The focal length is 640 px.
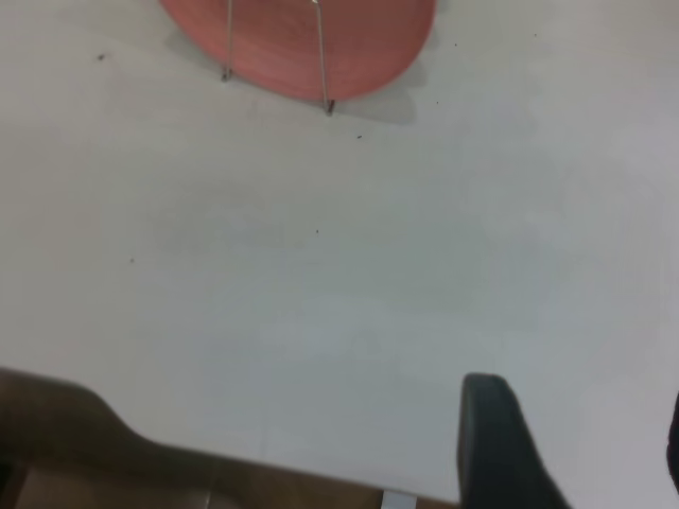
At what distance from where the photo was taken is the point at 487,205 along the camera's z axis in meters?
0.470

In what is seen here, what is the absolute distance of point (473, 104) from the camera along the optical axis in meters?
0.506

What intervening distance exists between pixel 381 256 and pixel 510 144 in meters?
0.140

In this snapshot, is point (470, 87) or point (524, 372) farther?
point (470, 87)

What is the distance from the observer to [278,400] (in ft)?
1.325

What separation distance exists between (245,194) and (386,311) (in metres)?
0.130

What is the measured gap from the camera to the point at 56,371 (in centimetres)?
40.2

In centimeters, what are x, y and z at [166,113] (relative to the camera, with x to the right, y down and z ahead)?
(-12.5, -10.9, 48.2)

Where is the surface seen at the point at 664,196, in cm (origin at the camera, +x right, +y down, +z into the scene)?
(24.6, -4.7, 48.4)

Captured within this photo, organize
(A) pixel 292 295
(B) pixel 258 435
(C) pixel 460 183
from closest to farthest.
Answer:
(B) pixel 258 435
(A) pixel 292 295
(C) pixel 460 183

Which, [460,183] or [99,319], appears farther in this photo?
[460,183]

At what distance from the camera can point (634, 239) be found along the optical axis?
0.468 metres

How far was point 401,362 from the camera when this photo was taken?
16.50 inches

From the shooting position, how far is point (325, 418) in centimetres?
40.2

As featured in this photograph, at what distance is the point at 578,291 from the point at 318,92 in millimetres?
238

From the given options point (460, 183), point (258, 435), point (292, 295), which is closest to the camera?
point (258, 435)

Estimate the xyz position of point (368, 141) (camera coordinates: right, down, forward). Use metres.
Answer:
(0.026, -0.089, 0.485)

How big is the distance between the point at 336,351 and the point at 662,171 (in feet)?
0.942

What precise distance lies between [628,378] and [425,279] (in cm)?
14.5

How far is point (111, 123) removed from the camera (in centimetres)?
47.6

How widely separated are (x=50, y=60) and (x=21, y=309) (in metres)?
0.199

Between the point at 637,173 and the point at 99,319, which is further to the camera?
the point at 637,173

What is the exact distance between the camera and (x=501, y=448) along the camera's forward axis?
9.7 centimetres
